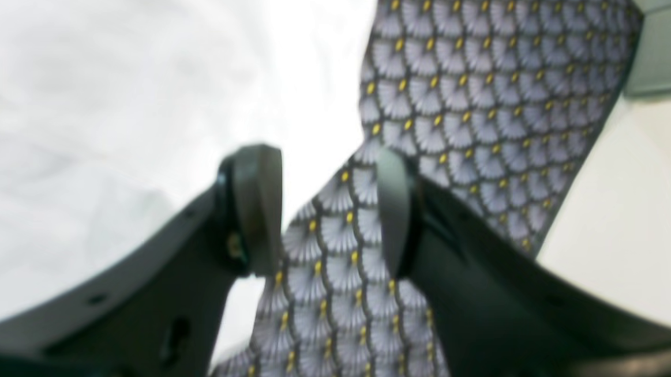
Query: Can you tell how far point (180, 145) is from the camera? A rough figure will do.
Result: From where the picture was taken, point (180, 145) is about 183 millimeters away.
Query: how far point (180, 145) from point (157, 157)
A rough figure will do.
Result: In the real scene, point (180, 145) and point (157, 157) are separated by 14 millimeters, point to point.
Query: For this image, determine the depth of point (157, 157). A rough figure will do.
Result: The z-distance from the camera to point (157, 157) is 179 millimeters.
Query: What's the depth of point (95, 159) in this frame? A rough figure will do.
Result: The z-distance from the camera to point (95, 159) is 168 millimeters.
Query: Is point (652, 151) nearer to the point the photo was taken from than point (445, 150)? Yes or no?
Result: no
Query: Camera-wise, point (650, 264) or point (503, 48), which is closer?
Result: Of the two, point (650, 264) and point (503, 48), the one nearest the camera is point (503, 48).
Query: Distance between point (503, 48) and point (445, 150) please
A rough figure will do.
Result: Measured in 3D, the distance from point (503, 48) to point (445, 150) is 102 millimeters.
